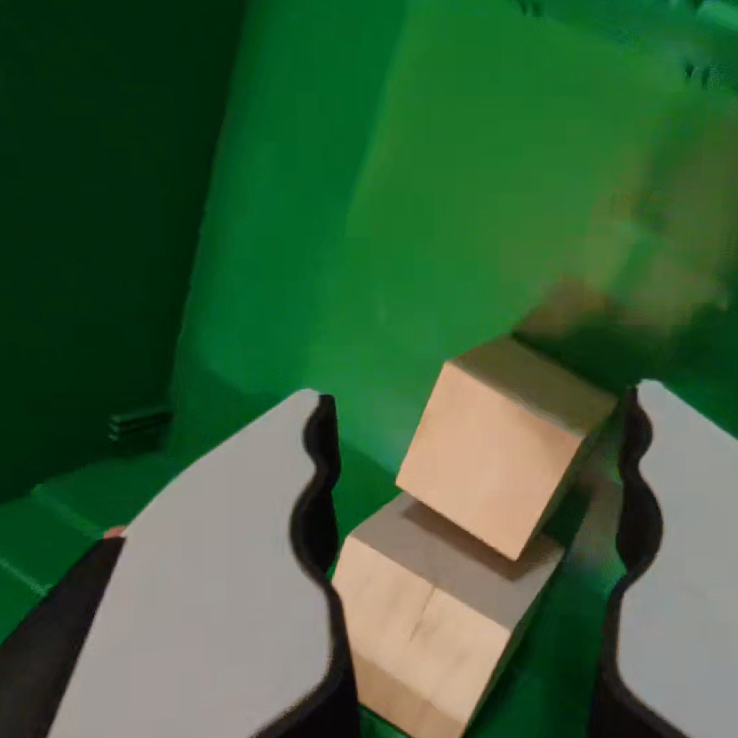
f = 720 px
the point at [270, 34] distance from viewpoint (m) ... 0.233
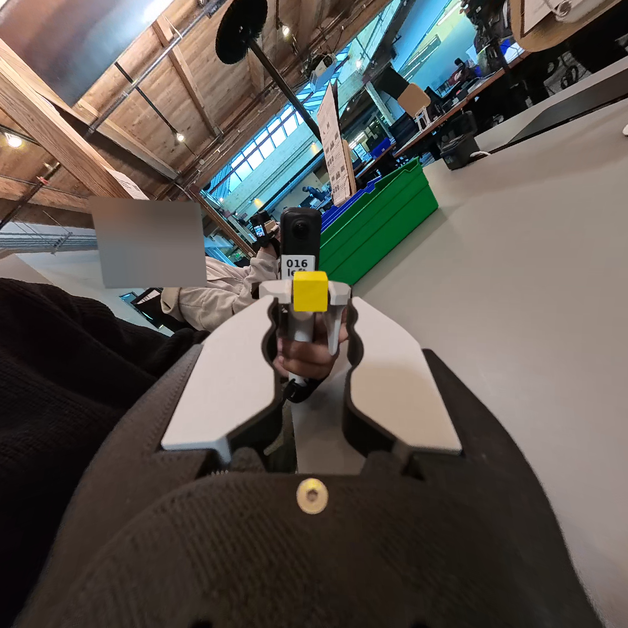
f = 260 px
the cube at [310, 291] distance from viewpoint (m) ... 0.156
